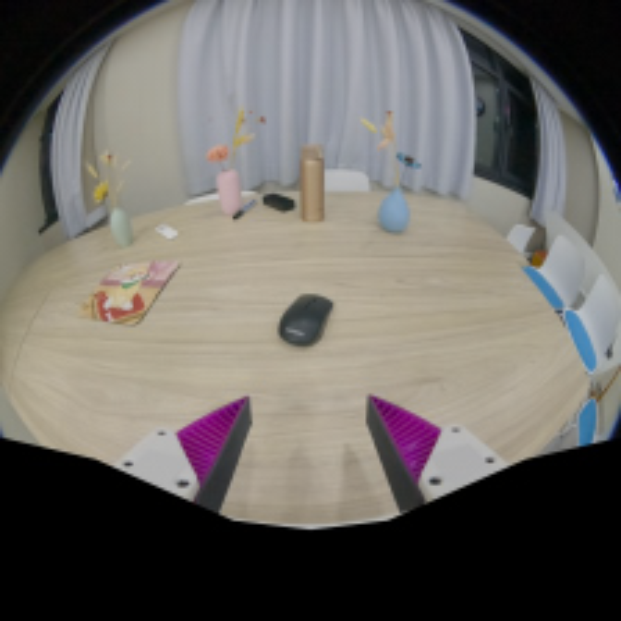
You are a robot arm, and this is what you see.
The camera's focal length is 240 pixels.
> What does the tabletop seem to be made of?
It seems to be made of light wood or a wood-look laminate.
> I need the depth offset of the bottle seen at x=314, y=189 relative to the round wooden table seen at x=167, y=375, please.
It's 285 mm deeper.
> From this vantage point, how far off is pixel x=275, y=289?
Approximately 430 mm.
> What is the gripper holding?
The gripper is open and isn't holding anything.
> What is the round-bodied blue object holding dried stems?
A blue vase
